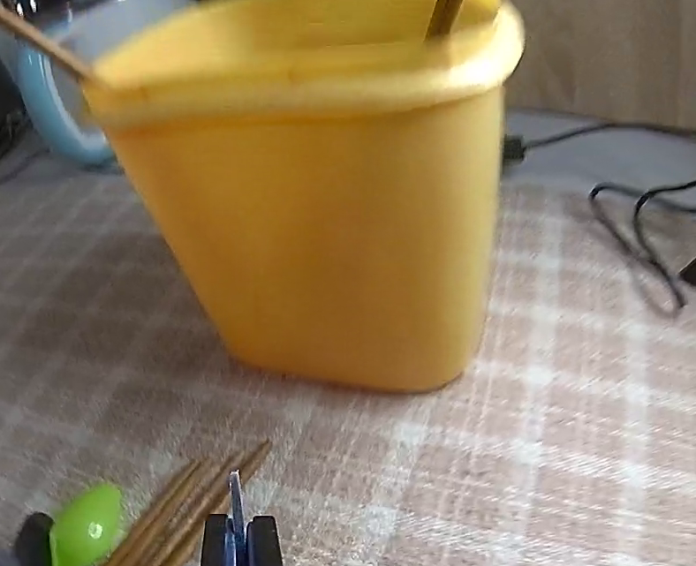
The depth at the point at <202, 485> is 20.0 cm.
The depth at the point at <455, 79> is 12.5 cm.
The depth at the point at <428, 468> is 19.7 cm.
The depth at the point at <130, 381> is 24.8 cm.
